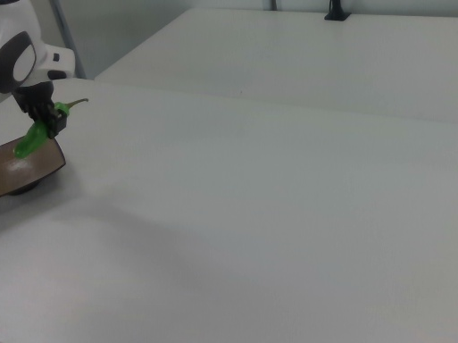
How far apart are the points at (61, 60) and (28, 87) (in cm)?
8.2
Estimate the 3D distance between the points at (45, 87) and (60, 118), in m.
0.07
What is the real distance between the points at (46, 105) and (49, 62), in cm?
10.6
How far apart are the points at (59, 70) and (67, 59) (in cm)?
3.2
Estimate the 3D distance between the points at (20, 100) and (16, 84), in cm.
16.1
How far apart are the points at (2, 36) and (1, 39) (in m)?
0.007
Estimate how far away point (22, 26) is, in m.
0.92
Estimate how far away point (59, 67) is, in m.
1.01
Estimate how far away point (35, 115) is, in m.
1.15
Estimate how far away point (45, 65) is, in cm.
100.3
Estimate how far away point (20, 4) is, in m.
0.90
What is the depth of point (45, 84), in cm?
104.7
